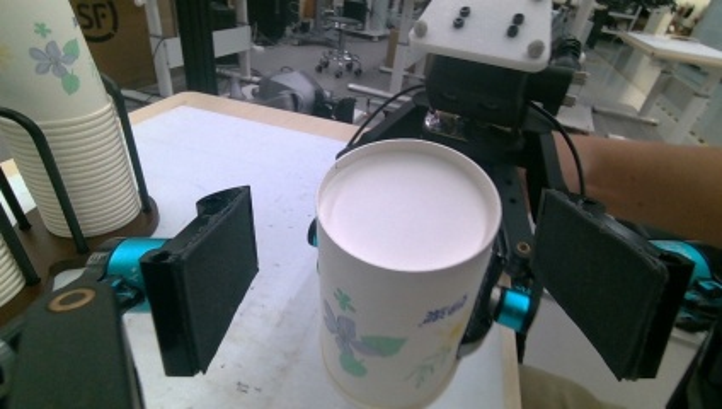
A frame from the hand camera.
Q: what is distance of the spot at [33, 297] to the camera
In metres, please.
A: 0.256 m
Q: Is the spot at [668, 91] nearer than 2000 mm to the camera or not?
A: nope
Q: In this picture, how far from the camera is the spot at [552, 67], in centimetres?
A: 15.2 cm
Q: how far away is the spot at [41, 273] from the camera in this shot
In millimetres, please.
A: 273 mm
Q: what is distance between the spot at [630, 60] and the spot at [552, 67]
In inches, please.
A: 175.3 in
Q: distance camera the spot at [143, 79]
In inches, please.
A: 93.3 in
